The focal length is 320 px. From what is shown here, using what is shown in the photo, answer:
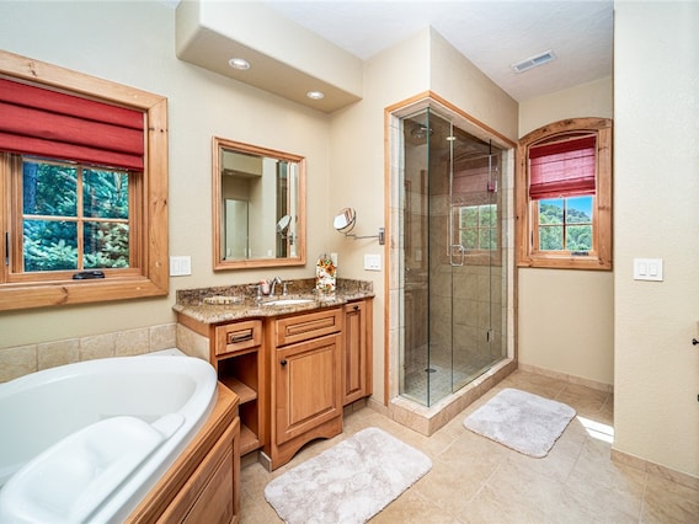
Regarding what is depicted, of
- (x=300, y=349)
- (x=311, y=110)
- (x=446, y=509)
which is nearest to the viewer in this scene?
(x=446, y=509)

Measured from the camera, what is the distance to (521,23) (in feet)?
7.01

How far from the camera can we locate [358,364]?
2422 mm

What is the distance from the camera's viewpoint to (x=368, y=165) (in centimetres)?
254

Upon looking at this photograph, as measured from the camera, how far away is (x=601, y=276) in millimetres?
2747

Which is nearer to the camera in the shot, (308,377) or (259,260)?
(308,377)

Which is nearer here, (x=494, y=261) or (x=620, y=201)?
(x=620, y=201)

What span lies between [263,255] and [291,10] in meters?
1.65

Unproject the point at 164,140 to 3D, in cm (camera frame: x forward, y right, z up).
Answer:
(206, -114, 75)

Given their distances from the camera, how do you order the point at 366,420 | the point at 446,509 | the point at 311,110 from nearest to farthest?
the point at 446,509 < the point at 366,420 < the point at 311,110

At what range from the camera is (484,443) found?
2.06m

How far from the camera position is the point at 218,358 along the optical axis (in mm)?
1738

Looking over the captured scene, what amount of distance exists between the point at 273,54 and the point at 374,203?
1.18 meters

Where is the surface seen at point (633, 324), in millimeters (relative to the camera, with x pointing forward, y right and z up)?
(1742, 1588, -348)

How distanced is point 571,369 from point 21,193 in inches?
165

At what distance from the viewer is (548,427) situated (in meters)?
2.19

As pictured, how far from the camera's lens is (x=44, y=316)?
176 centimetres

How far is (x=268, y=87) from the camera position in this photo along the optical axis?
248 cm

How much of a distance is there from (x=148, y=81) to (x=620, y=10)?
2767 millimetres

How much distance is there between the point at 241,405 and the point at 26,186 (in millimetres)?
1662

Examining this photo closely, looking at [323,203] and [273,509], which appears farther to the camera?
[323,203]

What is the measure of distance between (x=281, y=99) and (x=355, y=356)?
2094mm

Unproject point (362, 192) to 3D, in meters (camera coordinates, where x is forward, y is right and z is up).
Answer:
(2.59, 0.11, 0.56)
